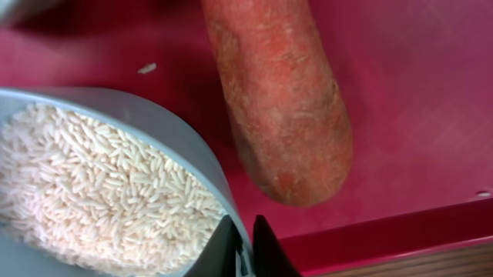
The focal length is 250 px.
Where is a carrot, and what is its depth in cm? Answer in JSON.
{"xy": [290, 120], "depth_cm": 6.5}
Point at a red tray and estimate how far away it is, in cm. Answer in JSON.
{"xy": [408, 46], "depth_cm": 9.5}
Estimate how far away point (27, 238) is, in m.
0.11
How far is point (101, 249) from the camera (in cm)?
11.1
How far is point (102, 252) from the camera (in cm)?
11.1
